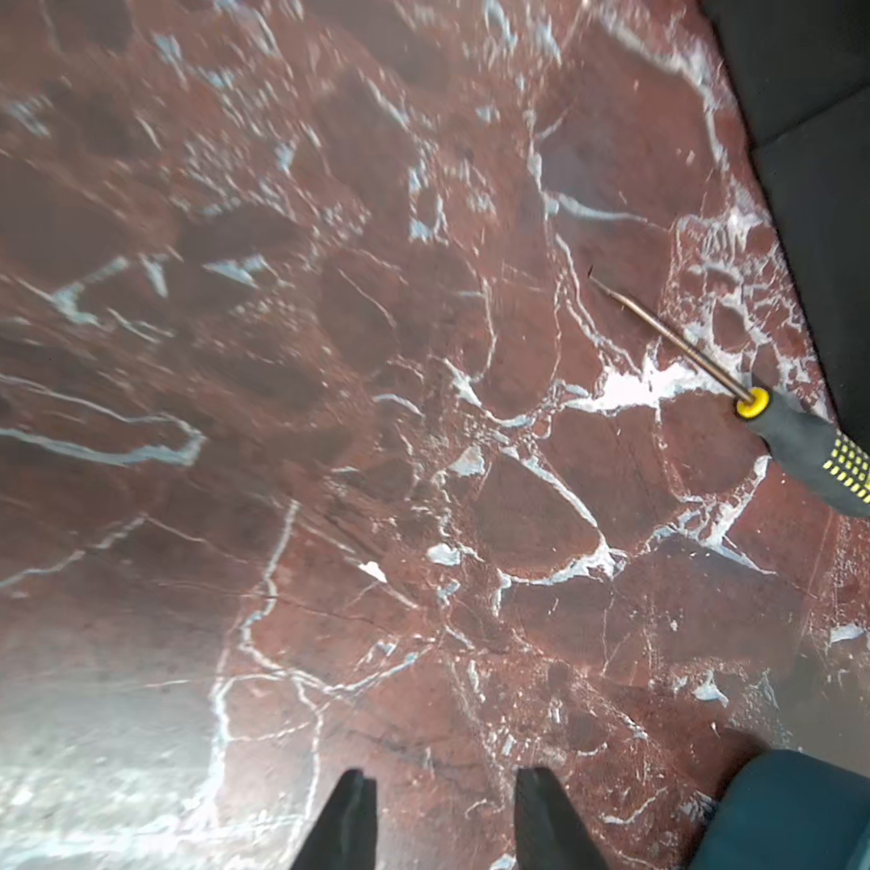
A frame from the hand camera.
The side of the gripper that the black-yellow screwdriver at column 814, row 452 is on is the right.
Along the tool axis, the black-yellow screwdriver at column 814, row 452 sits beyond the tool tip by 16.5 cm.
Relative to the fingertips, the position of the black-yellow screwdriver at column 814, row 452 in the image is higher.
